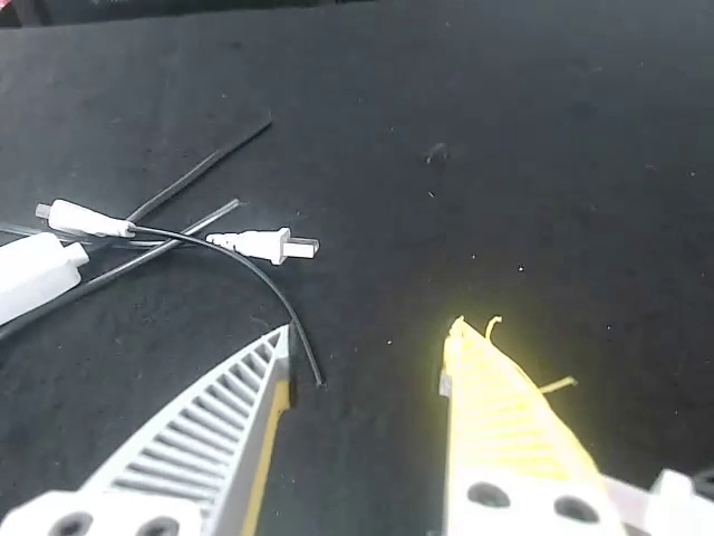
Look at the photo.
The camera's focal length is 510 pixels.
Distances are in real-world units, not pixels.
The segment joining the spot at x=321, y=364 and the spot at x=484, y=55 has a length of 10.0 inches.
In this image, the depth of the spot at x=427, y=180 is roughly 11.2 inches.
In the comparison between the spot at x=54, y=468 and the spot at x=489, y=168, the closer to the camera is the spot at x=54, y=468.
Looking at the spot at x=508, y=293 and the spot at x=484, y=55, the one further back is the spot at x=484, y=55.
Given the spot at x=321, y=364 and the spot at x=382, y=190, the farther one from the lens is the spot at x=382, y=190.
